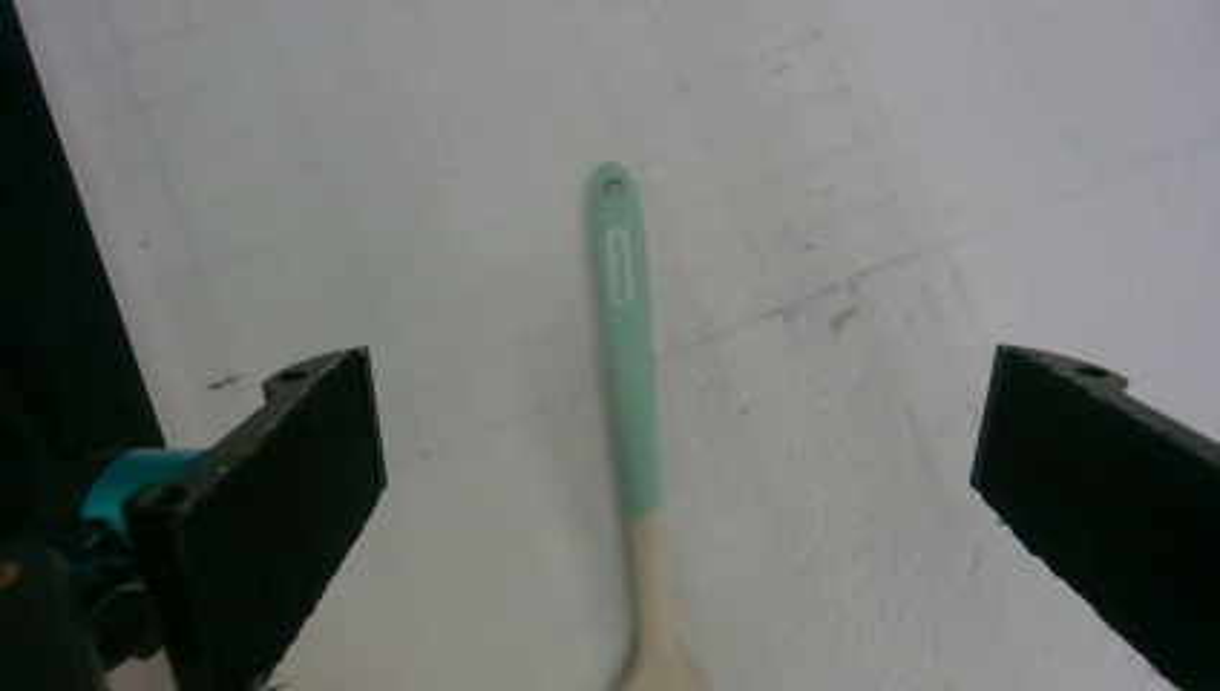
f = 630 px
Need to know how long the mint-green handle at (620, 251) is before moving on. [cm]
10.9 cm
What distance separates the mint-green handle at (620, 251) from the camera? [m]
0.196 m
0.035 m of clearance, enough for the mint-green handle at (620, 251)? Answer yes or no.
yes
